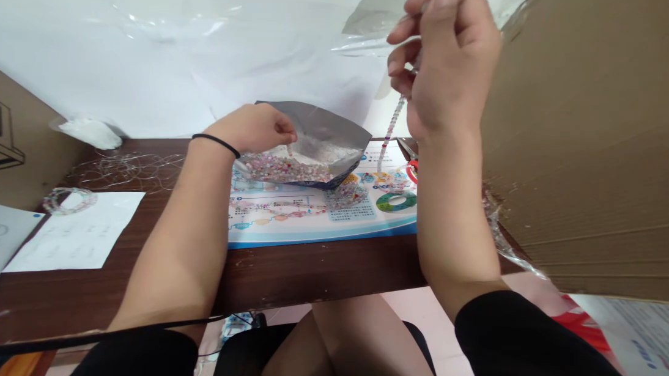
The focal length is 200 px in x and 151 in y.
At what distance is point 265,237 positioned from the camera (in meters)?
0.281

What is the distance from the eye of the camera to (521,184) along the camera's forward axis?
0.324 m

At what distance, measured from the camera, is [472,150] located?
16.7cm

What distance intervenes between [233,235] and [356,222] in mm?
192

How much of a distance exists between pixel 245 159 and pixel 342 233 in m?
0.247

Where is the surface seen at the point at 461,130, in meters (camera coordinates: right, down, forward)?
(0.095, -0.057, 0.157)

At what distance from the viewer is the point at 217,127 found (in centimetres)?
18.4

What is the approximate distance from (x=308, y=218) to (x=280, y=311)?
77.0 cm

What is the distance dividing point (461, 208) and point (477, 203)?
0.018 meters

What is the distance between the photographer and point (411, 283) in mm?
276

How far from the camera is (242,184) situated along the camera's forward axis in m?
0.335

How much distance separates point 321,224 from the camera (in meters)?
0.310

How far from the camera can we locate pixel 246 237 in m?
0.277

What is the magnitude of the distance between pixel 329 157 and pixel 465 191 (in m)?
0.254

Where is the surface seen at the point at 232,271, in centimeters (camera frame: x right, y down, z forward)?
(-13.7, 14.8, 24.6)

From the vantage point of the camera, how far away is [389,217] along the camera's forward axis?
33.5cm

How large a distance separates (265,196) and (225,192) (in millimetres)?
134

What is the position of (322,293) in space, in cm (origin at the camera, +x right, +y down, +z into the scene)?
(-1.6, 18.4, 24.7)
